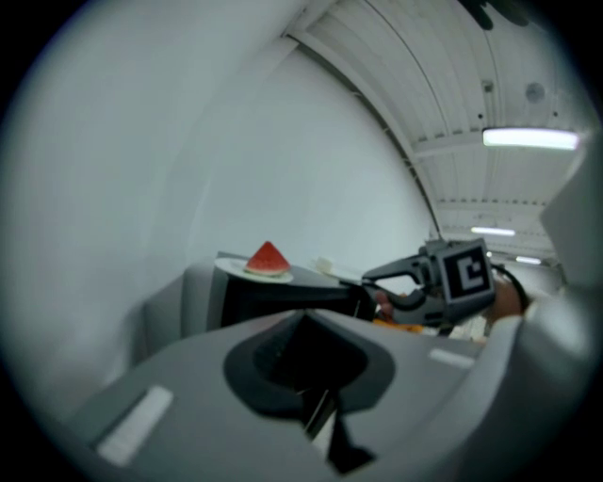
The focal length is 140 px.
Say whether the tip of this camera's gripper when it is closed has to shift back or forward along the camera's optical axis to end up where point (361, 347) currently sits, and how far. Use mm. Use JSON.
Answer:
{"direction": "back", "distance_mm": 54}

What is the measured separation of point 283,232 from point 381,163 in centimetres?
124.9

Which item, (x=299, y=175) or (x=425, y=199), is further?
(x=425, y=199)

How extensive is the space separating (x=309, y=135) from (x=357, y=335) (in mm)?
945

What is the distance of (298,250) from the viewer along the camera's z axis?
29.22 inches

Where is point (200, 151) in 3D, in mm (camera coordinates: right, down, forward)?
(-402, -356, 434)

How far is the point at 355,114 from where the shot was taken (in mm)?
970

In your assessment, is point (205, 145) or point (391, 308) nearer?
point (391, 308)

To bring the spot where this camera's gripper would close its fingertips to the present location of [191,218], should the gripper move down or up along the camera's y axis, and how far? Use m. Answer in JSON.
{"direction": "up", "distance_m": 0.136}

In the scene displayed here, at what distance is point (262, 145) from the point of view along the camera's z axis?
0.584 m

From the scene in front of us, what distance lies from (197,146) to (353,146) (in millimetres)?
1039

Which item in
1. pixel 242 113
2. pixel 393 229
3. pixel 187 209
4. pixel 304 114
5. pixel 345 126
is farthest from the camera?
pixel 393 229

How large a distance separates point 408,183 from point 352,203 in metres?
1.460

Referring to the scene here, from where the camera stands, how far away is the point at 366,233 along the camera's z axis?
108.1 cm

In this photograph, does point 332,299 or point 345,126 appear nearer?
point 332,299

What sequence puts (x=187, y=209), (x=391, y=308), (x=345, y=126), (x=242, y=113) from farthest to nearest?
(x=345, y=126)
(x=242, y=113)
(x=187, y=209)
(x=391, y=308)

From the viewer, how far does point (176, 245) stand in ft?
1.373

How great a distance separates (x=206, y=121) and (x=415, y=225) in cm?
269.5

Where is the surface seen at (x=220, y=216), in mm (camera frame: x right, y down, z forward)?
(-328, -101, 526)

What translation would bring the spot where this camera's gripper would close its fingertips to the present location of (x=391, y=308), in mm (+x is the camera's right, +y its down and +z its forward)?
(99, 27, 34)

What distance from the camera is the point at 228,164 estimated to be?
51.4 cm

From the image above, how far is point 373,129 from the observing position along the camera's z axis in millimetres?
1132

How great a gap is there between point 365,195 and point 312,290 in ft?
3.328

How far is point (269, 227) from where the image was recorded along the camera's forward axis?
0.647m

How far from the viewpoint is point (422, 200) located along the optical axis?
7.080ft

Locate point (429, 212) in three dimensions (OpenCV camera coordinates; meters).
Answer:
(2.906, -0.655, 2.579)

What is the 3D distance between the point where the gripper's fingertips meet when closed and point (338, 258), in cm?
84.7
